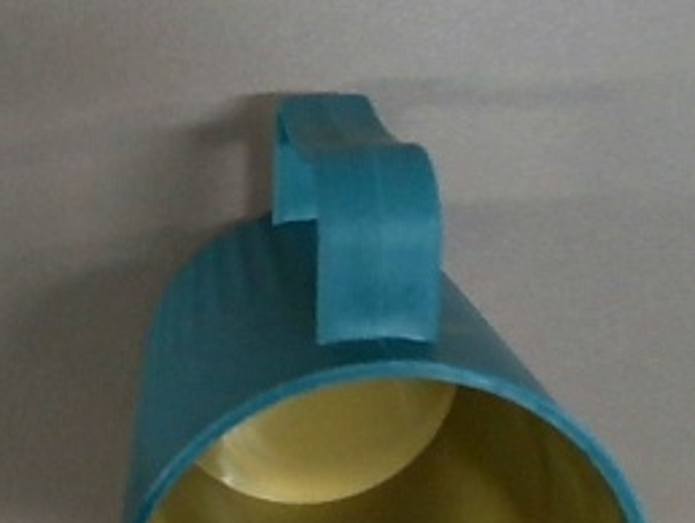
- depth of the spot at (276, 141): 21.2 cm
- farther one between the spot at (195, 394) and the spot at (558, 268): The spot at (558, 268)
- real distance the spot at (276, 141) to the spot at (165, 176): 2.4 cm
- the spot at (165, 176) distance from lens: 21.5 cm
